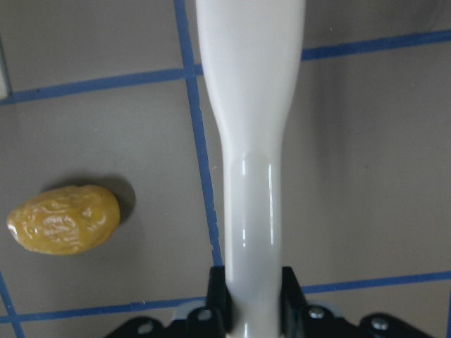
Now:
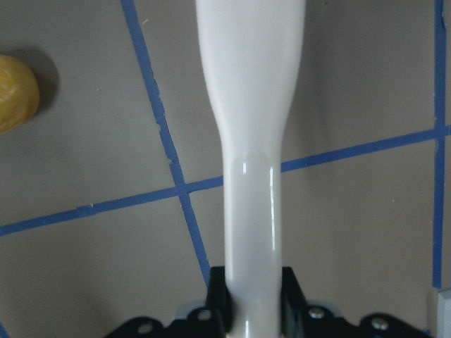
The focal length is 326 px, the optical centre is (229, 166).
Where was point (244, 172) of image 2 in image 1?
moved
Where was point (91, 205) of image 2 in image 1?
[144, 302]
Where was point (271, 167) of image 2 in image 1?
moved
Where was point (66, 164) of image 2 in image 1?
[129, 268]
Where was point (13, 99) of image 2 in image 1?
[102, 228]
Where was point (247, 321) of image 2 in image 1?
moved
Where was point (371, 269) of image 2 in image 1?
out of view
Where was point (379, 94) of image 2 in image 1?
[405, 240]
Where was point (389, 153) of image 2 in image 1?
[410, 287]
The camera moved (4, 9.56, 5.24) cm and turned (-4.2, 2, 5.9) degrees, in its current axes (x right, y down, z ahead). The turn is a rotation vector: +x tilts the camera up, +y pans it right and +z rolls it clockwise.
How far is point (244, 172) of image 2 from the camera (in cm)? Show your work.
Same point in image 1: it moved, so can't triangulate
Estimated depth ≈ 11.3 cm
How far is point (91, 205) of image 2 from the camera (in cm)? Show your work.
Same point in image 1: (144, 302)
Lens distortion: small
Without the rotation = (144, 302) rotated by (4.2, -2, -5.9) degrees = (147, 284)
Parallax in y = 284 - 205 = 79 px
Pixels from centre = 284 - 166 = 118 px
Depth = (focal length · move down - pixels from centre · move ahead) / parallax = (326 · 9.56 - 118 · 5.24) / 79 = (3116.56 - 618.32) / 79 = 2498.24 / 79 = 31.6 cm
